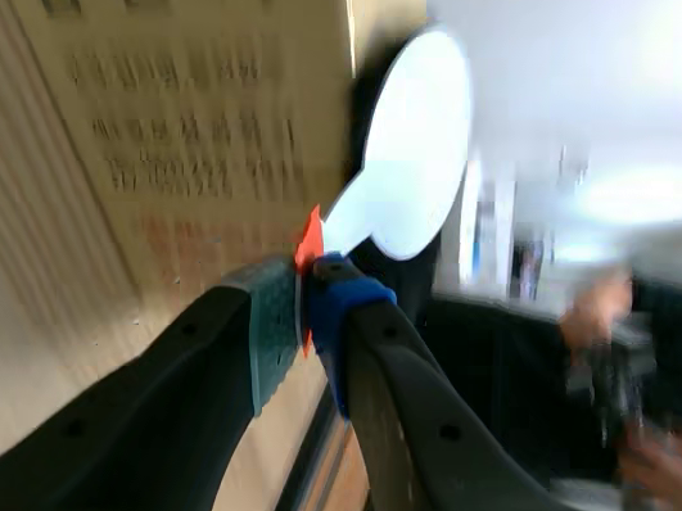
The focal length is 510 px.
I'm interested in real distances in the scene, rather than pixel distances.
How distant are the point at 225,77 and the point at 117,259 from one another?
99 millimetres

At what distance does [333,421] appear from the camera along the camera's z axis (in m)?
0.47

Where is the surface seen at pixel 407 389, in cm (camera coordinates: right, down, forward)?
(1.0, 2.0, 7.3)

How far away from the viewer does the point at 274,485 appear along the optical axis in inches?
14.78

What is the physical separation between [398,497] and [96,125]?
15.2 centimetres

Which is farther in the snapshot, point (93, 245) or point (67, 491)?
point (93, 245)

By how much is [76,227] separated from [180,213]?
0.04m

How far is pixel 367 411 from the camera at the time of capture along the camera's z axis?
87 millimetres

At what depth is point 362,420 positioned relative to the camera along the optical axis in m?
0.09

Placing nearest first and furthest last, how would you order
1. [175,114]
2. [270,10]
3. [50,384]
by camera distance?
[270,10] < [175,114] < [50,384]

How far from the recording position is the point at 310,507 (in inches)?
17.26

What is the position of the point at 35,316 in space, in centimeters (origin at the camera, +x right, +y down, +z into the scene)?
(-10.3, 2.1, 16.9)

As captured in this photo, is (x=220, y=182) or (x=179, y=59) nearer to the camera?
(x=179, y=59)

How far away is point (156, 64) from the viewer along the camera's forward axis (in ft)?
0.47

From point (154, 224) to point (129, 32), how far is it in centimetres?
7.0

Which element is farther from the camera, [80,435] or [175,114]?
[175,114]

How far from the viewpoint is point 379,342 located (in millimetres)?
88

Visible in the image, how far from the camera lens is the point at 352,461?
1.844ft

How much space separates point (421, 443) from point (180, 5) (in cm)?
12.2

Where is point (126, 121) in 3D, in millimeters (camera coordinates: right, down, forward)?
(-68, -43, 161)

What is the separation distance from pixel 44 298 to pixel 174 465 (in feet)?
0.41

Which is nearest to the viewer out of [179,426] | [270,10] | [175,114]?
[179,426]

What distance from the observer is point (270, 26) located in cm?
12.5
